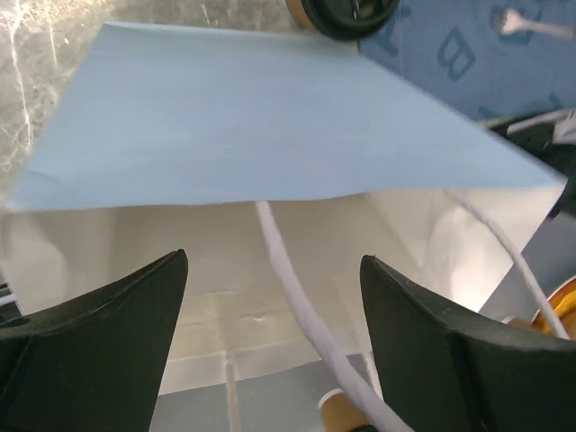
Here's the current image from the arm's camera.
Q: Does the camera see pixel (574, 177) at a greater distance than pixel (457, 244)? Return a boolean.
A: True
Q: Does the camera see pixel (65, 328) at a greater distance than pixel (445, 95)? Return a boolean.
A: False
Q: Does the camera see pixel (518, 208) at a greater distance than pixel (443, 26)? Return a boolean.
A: False
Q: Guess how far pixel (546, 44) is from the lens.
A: Approx. 459 millimetres
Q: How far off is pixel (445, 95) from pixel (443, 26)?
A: Approx. 79 millimetres
